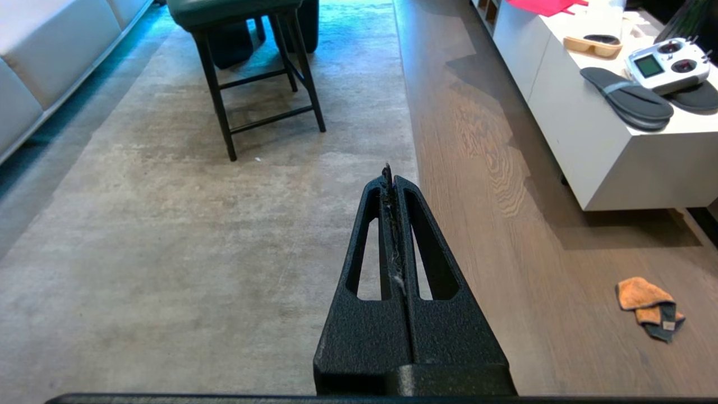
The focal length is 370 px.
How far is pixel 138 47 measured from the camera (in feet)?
7.25

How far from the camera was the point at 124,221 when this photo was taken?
131.0 cm

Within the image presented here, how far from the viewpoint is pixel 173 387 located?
0.85 m

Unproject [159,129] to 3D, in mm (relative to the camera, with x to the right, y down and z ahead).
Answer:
(-927, -369, 1659)

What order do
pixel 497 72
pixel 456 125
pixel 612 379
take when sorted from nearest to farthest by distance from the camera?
pixel 612 379 < pixel 456 125 < pixel 497 72

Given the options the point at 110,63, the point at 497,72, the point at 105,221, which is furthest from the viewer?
the point at 110,63

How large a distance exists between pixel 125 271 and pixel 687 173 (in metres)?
1.71

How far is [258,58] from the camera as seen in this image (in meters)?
2.03

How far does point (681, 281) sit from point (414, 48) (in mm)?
1611

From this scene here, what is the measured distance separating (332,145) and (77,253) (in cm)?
99.6

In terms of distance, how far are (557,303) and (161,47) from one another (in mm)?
2468

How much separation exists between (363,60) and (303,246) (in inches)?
47.98

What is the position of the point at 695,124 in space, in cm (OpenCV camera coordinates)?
(84.6, -21.2, 89.9)

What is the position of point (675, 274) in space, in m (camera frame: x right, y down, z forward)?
(0.949, 0.196, 1.073)

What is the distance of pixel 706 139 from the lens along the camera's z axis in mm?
902

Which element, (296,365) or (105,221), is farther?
(105,221)

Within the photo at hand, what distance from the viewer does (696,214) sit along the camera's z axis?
1187mm

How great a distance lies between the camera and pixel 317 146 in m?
1.52

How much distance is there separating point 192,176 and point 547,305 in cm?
134.4

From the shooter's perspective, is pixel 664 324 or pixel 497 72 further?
pixel 497 72

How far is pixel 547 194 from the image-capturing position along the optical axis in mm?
1299

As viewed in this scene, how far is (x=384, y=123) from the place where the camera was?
160.1 centimetres

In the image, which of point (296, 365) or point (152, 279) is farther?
point (152, 279)
